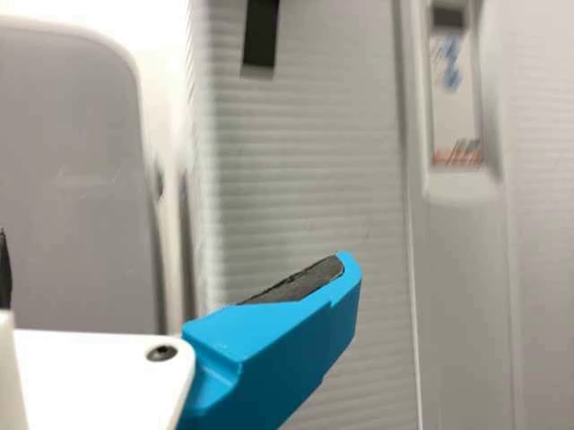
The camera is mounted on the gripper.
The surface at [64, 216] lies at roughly 0.22 metres from the camera.
